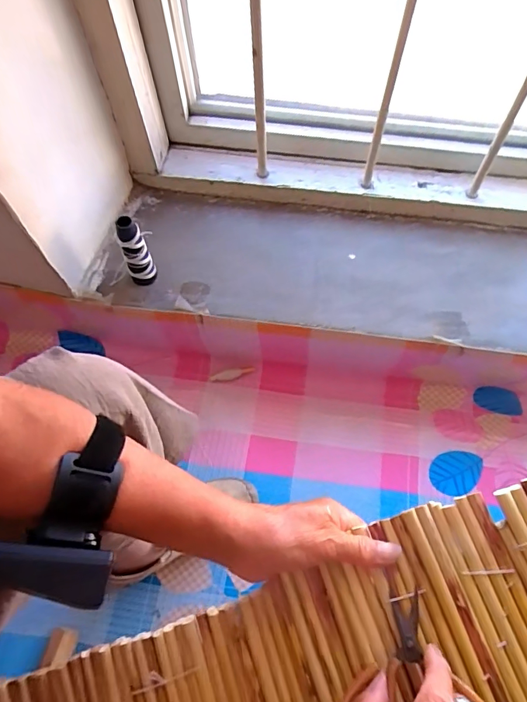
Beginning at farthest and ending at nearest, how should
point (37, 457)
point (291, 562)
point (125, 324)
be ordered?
point (125, 324), point (291, 562), point (37, 457)

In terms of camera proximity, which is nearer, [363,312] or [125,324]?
[363,312]

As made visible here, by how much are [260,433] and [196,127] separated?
0.505 m

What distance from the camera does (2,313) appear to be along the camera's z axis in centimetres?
75.7

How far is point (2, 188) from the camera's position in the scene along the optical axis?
50.7 centimetres

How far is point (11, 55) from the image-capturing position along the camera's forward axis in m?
0.504

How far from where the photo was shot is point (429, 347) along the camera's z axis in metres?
0.626

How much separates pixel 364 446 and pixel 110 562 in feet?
1.681

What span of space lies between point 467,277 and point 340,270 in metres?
0.186

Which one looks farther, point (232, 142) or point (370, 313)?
point (232, 142)

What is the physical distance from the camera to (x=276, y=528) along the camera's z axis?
0.294m

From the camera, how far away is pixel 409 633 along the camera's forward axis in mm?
292

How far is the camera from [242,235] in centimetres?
71.7

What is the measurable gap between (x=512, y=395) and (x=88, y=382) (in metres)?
0.661

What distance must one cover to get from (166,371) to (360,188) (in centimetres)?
44.2

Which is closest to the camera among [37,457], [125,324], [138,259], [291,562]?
[37,457]

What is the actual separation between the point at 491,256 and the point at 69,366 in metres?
0.608

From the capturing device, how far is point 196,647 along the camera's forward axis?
0.331 metres

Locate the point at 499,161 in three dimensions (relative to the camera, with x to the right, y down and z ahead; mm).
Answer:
(347, -278, 647)

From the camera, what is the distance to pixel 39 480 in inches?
10.35

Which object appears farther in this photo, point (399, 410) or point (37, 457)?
point (399, 410)

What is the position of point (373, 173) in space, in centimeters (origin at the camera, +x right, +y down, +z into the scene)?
(16.6, -26.8, 67.4)

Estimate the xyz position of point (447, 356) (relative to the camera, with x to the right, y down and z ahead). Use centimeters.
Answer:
(26.7, 0.8, 63.5)
